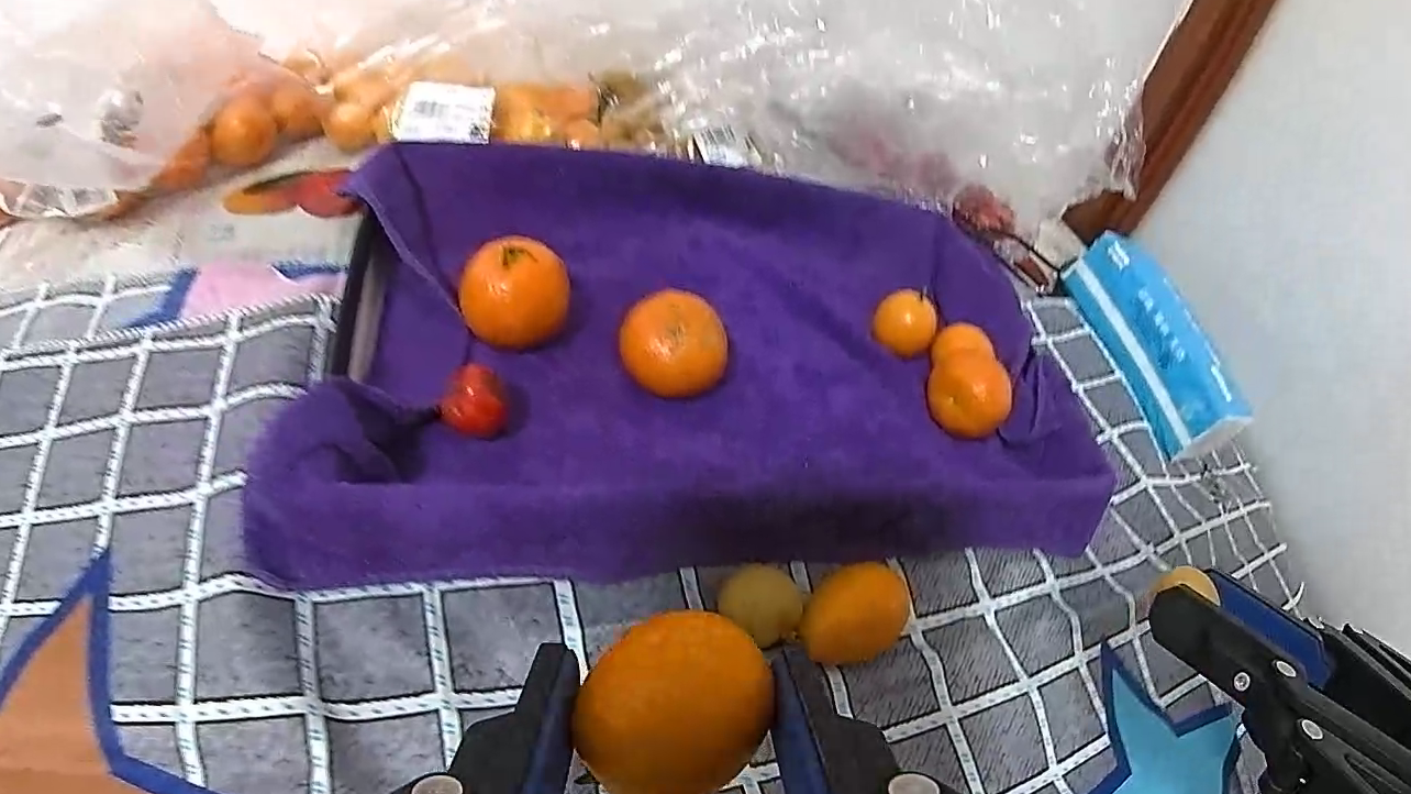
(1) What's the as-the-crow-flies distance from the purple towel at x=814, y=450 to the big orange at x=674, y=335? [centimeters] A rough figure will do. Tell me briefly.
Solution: Looks like 7 cm.
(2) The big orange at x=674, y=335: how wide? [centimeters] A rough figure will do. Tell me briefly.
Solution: Somewhere near 4 cm.
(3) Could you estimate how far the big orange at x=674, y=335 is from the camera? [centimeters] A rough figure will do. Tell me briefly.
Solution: About 25 cm.
